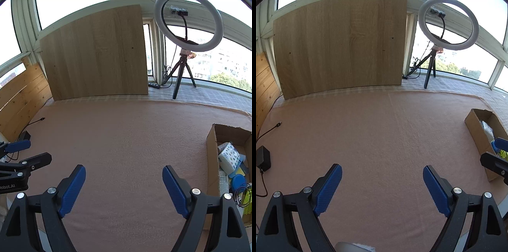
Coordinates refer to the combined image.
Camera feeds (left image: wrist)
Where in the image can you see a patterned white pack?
(228, 157)

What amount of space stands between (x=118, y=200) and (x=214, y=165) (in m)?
0.23

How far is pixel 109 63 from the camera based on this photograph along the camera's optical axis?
0.46 meters

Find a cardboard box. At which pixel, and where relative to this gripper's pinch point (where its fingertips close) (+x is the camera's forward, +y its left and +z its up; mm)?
(212, 147), offset (108, -213, -2)

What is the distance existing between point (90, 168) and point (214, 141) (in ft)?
1.04

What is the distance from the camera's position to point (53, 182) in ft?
0.88

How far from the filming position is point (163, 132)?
341mm

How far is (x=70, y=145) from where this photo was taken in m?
0.36

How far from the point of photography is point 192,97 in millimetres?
460

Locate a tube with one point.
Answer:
(223,183)

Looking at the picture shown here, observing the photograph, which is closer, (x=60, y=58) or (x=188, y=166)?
(x=188, y=166)

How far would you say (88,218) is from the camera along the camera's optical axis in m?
0.20

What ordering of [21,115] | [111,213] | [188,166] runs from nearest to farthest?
1. [111,213]
2. [188,166]
3. [21,115]

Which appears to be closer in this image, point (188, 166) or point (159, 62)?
point (188, 166)

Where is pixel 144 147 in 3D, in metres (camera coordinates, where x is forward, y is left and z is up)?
(0.316, -0.050, -0.056)

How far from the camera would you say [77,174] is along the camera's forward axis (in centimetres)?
8.9

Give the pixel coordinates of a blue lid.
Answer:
[238, 181]

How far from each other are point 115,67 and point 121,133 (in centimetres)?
28.8

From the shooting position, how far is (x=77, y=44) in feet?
1.38

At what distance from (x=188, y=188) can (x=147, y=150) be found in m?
0.24

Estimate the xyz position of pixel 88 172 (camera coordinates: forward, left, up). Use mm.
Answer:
(283, 98, -119)
